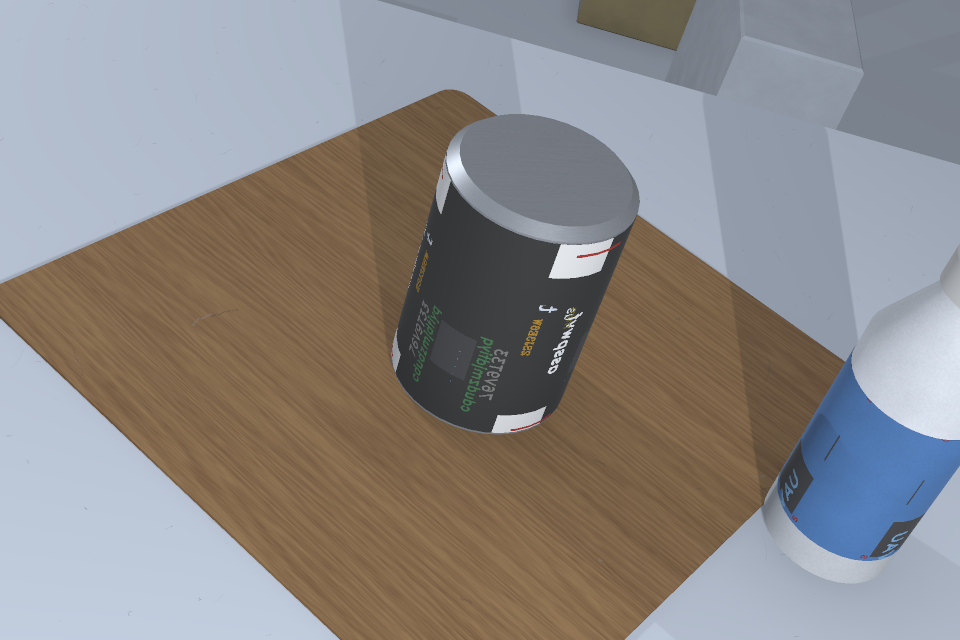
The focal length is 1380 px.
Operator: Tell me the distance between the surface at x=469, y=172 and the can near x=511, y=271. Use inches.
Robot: 1.5 in
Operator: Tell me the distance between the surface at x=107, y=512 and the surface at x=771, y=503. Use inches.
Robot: 10.1 in
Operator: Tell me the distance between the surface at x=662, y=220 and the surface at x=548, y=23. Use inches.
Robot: 82.2 in
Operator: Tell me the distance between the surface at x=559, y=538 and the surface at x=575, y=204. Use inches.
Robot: 5.1 in
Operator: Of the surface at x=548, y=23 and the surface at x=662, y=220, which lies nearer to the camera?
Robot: The surface at x=662, y=220
